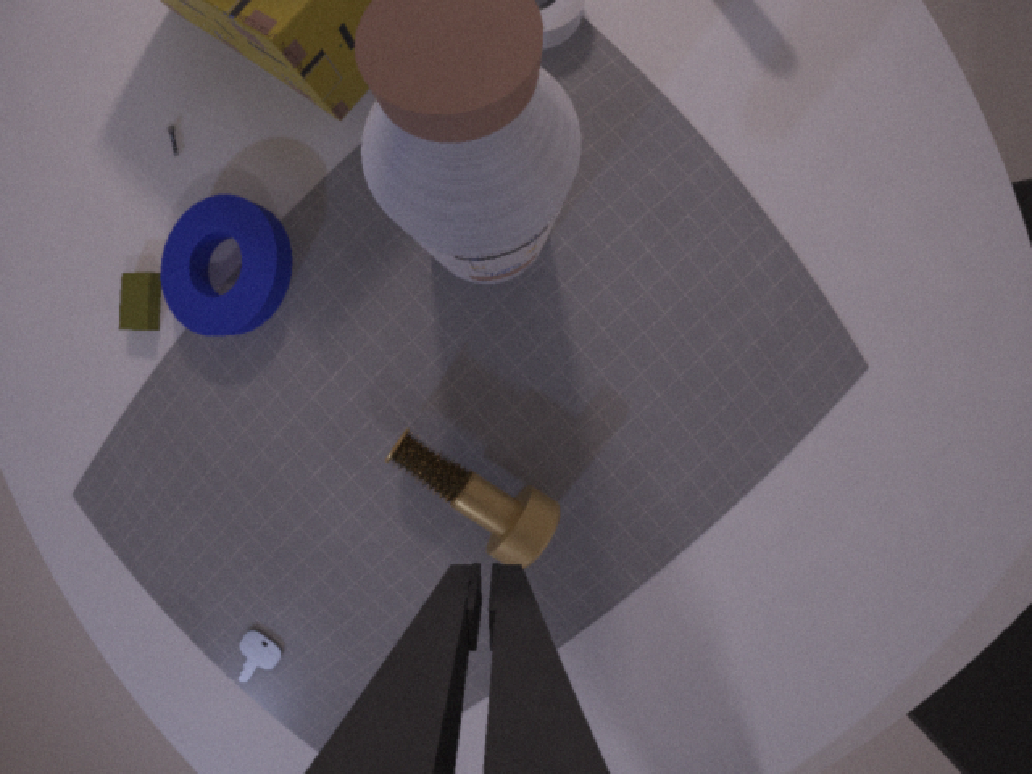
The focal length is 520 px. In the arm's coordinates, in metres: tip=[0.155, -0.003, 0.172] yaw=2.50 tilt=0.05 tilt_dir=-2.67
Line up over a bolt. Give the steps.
Bolt: pixel (484, 502)
Going straight down, the gripper lands at: (493, 494)
Offset right in the image ≈ -0.004 m
Offset up in the image ≈ -0.002 m
Image right, in the arm's axes = (cos(yaw), sin(yaw)) = (cos(2.50), sin(2.50)) = (-0.801, 0.598)
Image up, in the arm's axes = (-sin(yaw), cos(yaw)) = (-0.598, -0.801)
Move = offset right × image right + offset up × image up = -0.004 × (-0.801, 0.598) + (-0.002) × (-0.598, -0.801) = (0.004, -0.001) m
New position = tip + move = (0.155, -0.003) + (0.004, -0.001) = (0.159, -0.004) m
Length of the move = √(0.004² + (-0.001)²) = 0.004 m
Lined up to begin with (within 0.02 m)? 0.004 < 0.02, so yes
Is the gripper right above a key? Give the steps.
Key: pixel (258, 652)
Going straight down, the gripper lands at: (493, 494)
Offset right in the image ≈ -0.146 m
Offset up in the image ≈ -0.113 m
Image right, in the arm's axes = (cos(yaw), sin(yaw)) = (cos(2.50), sin(2.50)) = (-0.801, 0.598)
Image up, in the arm's axes = (-sin(yaw), cos(yaw)) = (-0.598, -0.801)
Move = offset right × image right + offset up × image up = -0.146 × (-0.801, 0.598) + (-0.113) × (-0.598, -0.801) = (0.185, 0.003) m
New position = tip + move = (0.155, -0.003) + (0.185, 0.003) = (0.340, 0.000) m
Length of the move = √(0.185² + 0.003²) = 0.185 m
Lined up (within 0.02 m)? 0.185 ≥ 0.02, so no
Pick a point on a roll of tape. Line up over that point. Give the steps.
Roll of tape: pixel (197, 252)
Going straight down, the gripper lands at: (493, 494)
Offset right in the image ≈ -0.148 m
Offset up in the image ≈ 0.118 m
Image right, in the arm's axes = (cos(yaw), sin(yaw)) = (cos(2.50), sin(2.50)) = (-0.801, 0.598)
Image up, in the arm's axes = (-sin(yaw), cos(yaw)) = (-0.598, -0.801)
Move = offset right × image right + offset up × image up = -0.148 × (-0.801, 0.598) + 0.118 × (-0.598, -0.801) = (0.048, -0.183) m
New position = tip + move = (0.155, -0.003) + (0.048, -0.183) = (0.203, -0.186) m
Length of the move = √(0.048² + (-0.183)²) = 0.189 m
Lined up to begin with (within 0.02 m)? 0.189 ≥ 0.02, so no
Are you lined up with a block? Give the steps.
Block: pixel (141, 300)
Going straight down, the gripper lands at: (493, 494)
Offset right in the image ≈ -0.190 m
Offset up in the image ≈ 0.097 m
Image right, in the arm's axes = (cos(yaw), sin(yaw)) = (cos(2.50), sin(2.50)) = (-0.801, 0.598)
Image up, in the arm's axes = (-sin(yaw), cos(yaw)) = (-0.598, -0.801)
Move = offset right × image right + offset up × image up = -0.190 × (-0.801, 0.598) + 0.097 × (-0.598, -0.801) = (0.094, -0.191) m
New position = tip + move = (0.155, -0.003) + (0.094, -0.191) = (0.249, -0.194) m
Length of the move = √(0.094² + (-0.191)²) = 0.213 m
Lined up (within 0.02 m)? 0.213 ≥ 0.02, so no
